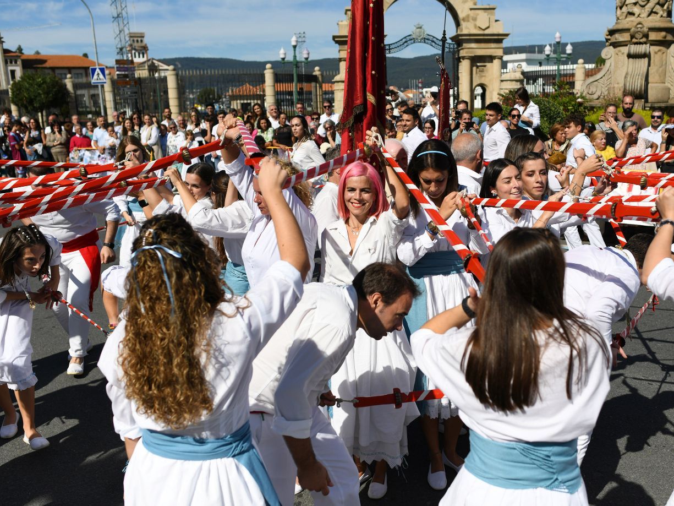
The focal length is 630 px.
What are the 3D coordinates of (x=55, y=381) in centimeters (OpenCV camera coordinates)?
(-251, 114, 563)

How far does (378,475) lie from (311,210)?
2.10 meters

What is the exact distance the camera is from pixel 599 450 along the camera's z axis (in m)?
4.22

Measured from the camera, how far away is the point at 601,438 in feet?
14.3

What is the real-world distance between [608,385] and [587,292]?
1.13 meters

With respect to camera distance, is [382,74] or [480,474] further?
[382,74]

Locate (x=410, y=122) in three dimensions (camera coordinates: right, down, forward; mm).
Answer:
(1127, -2009, 9652)

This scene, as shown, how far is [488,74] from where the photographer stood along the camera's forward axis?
86.2 ft

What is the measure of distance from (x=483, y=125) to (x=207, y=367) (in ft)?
46.3

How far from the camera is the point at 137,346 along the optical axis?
6.84 feet

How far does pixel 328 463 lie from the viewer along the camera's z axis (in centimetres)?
301

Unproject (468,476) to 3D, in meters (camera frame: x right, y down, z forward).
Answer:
(0.48, 0.82, 2.30)

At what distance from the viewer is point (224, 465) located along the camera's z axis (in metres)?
2.26

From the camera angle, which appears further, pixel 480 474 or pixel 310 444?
pixel 310 444

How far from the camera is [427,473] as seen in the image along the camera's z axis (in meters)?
4.07

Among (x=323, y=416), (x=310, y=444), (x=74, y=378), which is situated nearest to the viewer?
(x=310, y=444)

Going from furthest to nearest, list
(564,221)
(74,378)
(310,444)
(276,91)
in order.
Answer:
(276,91)
(74,378)
(564,221)
(310,444)

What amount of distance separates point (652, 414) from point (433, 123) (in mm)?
6721

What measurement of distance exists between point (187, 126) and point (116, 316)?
16.4 m

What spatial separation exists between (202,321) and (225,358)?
0.49 ft

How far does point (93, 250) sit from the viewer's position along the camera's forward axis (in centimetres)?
614

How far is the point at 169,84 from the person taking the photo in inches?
1154

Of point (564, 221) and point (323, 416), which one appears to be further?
point (564, 221)
